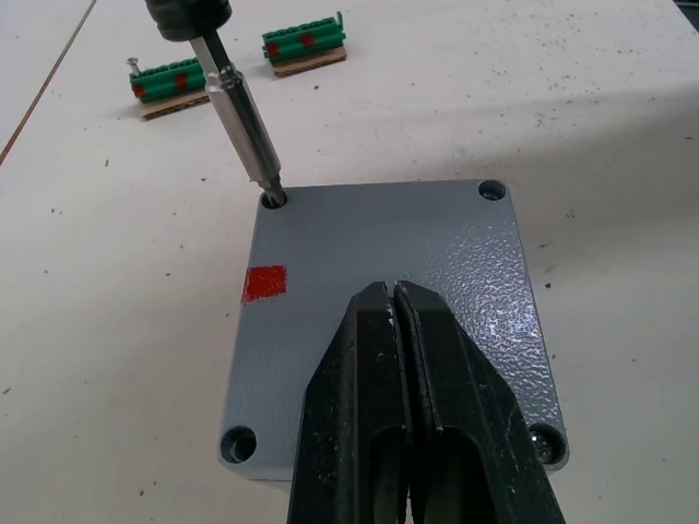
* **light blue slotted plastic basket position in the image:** no light blue slotted plastic basket in view
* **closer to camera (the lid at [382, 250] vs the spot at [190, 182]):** lid at [382, 250]
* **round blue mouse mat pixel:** no round blue mouse mat in this image
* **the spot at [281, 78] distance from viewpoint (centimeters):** 25.3
